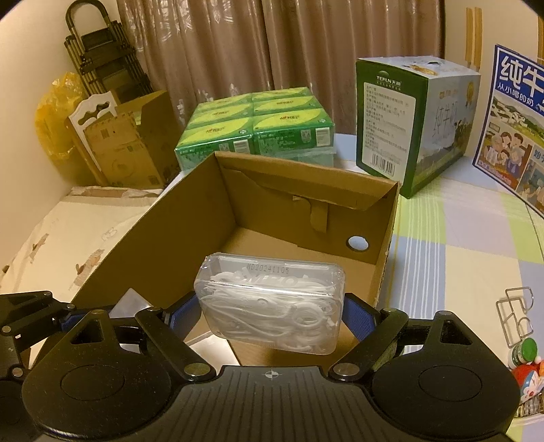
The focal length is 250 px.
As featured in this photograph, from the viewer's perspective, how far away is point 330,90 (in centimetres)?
120.4

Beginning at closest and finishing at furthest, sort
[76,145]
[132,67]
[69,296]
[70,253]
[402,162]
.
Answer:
[402,162]
[69,296]
[70,253]
[76,145]
[132,67]

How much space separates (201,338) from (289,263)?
0.616 ft

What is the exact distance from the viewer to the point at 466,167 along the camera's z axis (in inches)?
16.13

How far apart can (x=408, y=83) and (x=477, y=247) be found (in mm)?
252

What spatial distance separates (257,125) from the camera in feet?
1.285

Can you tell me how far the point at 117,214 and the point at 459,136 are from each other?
115.7cm

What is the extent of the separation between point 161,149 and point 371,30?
3.715 feet

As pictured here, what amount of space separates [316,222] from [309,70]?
1.166m

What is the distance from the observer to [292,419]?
0.041 metres

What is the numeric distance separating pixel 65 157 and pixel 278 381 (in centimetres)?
153.8

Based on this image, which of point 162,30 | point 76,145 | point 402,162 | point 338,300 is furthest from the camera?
point 162,30

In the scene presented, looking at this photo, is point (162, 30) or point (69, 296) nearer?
point (69, 296)

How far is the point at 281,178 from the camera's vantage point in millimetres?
264

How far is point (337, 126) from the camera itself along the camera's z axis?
133.1cm

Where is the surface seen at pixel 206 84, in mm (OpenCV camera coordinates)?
(-407, -932, 1337)

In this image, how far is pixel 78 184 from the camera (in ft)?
3.996

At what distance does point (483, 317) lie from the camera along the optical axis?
0.220 metres

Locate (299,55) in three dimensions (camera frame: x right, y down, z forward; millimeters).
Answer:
(135, -910, 1053)

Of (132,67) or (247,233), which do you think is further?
(132,67)

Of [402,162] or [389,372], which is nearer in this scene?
[389,372]

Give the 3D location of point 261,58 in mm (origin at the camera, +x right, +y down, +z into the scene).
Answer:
(-56, -940, 1121)

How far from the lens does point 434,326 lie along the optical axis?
70 mm
